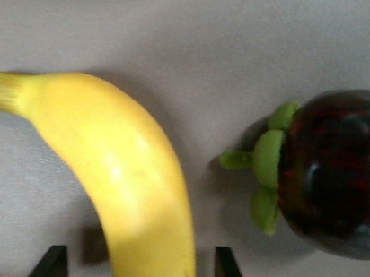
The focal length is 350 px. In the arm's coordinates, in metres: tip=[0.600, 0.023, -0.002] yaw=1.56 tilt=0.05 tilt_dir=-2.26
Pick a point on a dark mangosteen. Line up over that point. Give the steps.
Dark mangosteen: at (357, 174)
Where the gripper would land: (140, 273)
Gap right in the image ≈ 0.074 m
Gap up in the image ≈ 0.054 m
Image right, in the arm's axes = (cos(yaw), sin(yaw)) = (cos(1.56), sin(1.56)) = (0.011, 1.000)
Image up, in the arm's axes = (-sin(yaw), cos(yaw)) = (-1.000, 0.011)
Move = gap right · image right + gap up · image up = 0.074 · (0.011, 1.000) + 0.054 · (-1.000, 0.011) = (-0.053, 0.075) m
Goal = tip + move = (0.600, 0.023) + (-0.053, 0.075) = (0.547, 0.098) m
Distance to move = √((-0.053)² + 0.075²) = 0.092 m
Lined up to begin with (within 0.02 m)? 0.092 ≥ 0.02, so no
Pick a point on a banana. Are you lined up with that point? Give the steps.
Banana: at (123, 174)
Where the gripper would land: (140, 273)
Gap right in the image ≈ -0.001 m
Gap up in the image ≈ 0.053 m
Image right, in the arm's axes = (cos(yaw), sin(yaw)) = (cos(1.56), sin(1.56)) = (0.011, 1.000)
Image up, in the arm's axes = (-sin(yaw), cos(yaw)) = (-1.000, 0.011)
Move = gap right · image right + gap up · image up = -0.001 · (0.011, 1.000) + 0.053 · (-1.000, 0.011) = (-0.053, 0.000) m
Goal = tip + move = (0.600, 0.023) + (-0.053, 0.000) = (0.547, 0.023) m
Distance to move = √((-0.053)² + 0.000²) = 0.053 m
Lined up (within 0.02 m)? 0.053 ≥ 0.02, so no
